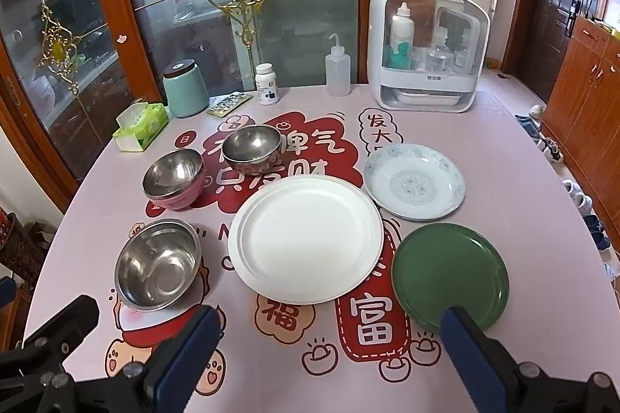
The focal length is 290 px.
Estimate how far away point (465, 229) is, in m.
0.418
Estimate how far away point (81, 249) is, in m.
0.435
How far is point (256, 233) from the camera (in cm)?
44.8
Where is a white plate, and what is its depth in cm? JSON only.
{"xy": [305, 239], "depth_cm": 44.1}
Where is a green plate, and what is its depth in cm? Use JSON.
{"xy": [450, 273], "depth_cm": 38.7}
